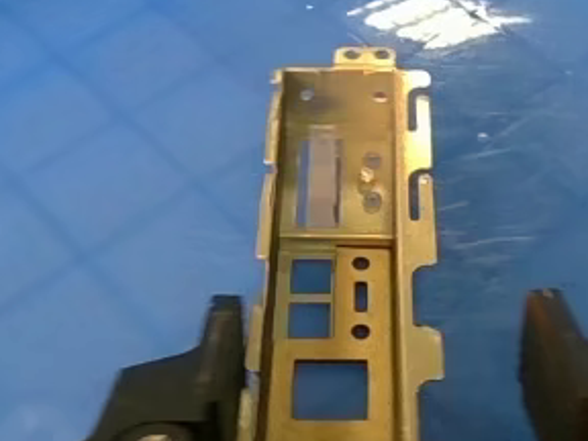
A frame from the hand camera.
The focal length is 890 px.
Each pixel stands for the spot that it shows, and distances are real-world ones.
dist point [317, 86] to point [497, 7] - 7.5 centimeters.
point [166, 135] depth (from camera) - 22.9 centimeters.
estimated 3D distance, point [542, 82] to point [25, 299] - 13.8 centimeters.
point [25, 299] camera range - 19.9 centimeters.
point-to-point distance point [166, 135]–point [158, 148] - 0.5 centimeters.
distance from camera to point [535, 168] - 21.2 centimeters.
